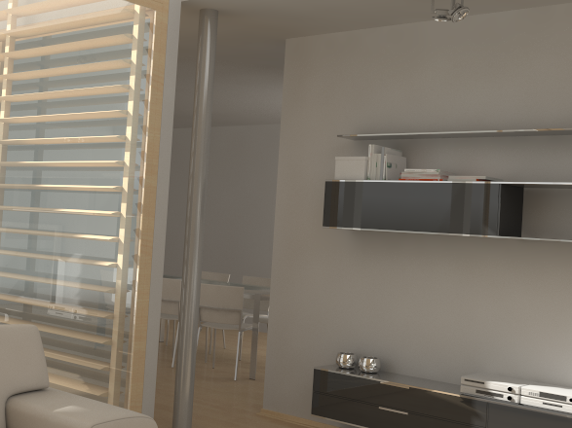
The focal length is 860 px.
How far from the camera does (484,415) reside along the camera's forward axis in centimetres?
479

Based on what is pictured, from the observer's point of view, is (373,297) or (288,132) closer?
(373,297)

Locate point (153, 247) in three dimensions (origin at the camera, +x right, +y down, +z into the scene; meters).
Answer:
(-0.81, 0.20, 5.23)

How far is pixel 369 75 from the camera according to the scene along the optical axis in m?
5.75

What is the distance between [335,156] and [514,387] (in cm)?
198

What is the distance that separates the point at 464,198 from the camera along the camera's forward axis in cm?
494

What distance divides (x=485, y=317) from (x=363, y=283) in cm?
87

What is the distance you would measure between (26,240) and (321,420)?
2.42m

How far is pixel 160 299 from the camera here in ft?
17.4

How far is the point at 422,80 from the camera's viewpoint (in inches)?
216

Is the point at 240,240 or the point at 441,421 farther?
the point at 240,240

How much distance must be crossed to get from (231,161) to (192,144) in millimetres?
6201

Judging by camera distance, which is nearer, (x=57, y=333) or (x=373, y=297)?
(x=57, y=333)

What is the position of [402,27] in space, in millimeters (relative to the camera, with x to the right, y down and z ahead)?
(754, -1206, 5607)

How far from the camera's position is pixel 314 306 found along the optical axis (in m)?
5.93

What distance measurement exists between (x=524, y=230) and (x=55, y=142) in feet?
8.84

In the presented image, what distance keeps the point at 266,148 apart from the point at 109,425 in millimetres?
8277

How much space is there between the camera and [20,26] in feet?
14.6

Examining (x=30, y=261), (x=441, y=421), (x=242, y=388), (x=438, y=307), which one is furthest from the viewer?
(x=242, y=388)

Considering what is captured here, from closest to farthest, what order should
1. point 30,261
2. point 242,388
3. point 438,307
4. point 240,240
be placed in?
point 30,261 → point 438,307 → point 242,388 → point 240,240

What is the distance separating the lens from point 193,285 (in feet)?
17.8

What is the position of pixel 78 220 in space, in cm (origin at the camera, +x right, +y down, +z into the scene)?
(-116, 4, 479)

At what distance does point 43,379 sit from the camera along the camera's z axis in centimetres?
358
